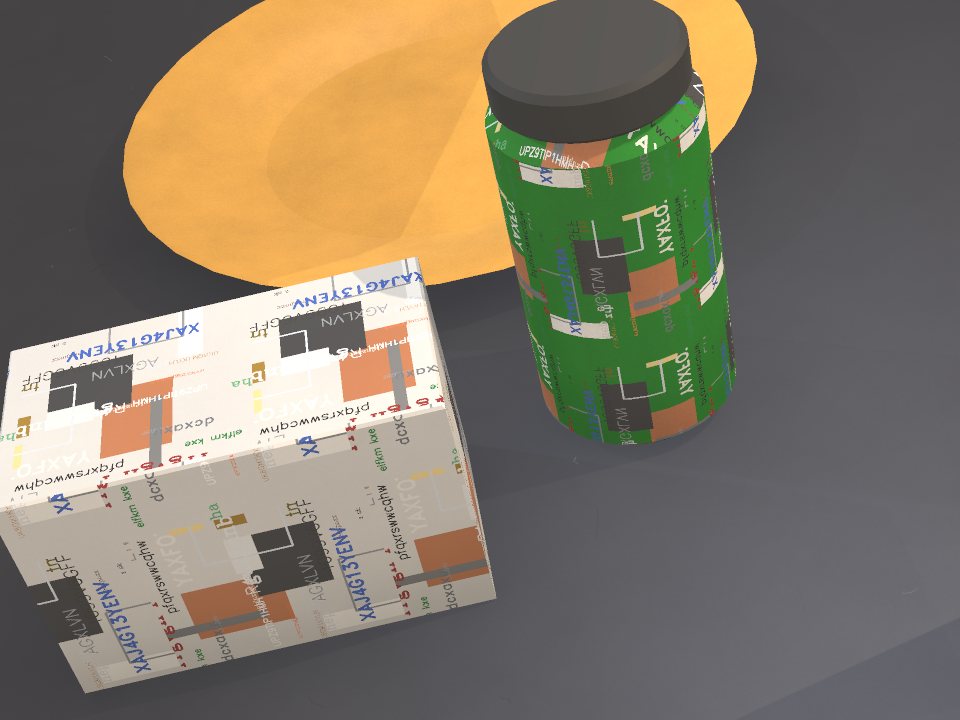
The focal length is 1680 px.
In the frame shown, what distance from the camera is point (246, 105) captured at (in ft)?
2.291

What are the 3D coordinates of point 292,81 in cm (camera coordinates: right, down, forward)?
(-7.9, -11.8, 71.1)

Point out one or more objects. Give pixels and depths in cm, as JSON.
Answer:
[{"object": "jar", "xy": [612, 216], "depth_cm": 45.4}]

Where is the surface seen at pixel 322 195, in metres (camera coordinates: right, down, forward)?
(-0.061, -0.063, 0.647)

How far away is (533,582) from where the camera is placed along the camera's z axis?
48.2cm

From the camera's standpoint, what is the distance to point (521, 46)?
0.458 meters

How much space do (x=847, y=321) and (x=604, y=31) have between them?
0.469 feet

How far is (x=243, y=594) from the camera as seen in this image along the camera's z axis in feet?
1.523

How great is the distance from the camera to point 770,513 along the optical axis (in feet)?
1.593

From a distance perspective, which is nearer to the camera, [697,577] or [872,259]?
[697,577]

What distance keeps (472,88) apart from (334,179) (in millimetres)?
74

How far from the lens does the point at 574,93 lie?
0.435 m

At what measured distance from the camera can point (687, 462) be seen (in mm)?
507

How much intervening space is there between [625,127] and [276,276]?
0.183 metres

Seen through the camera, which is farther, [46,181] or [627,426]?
[46,181]

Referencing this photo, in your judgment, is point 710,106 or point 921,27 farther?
point 921,27

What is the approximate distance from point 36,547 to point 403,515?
0.318 ft

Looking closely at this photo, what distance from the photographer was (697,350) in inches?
19.42
